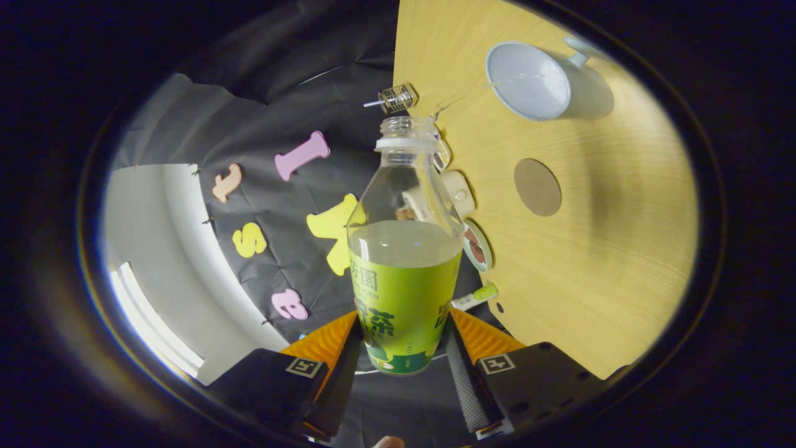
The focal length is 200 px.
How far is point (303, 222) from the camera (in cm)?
82.6
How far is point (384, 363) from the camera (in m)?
0.110
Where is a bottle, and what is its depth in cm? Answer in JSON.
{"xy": [405, 226], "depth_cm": 8.5}
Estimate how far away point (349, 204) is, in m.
0.801
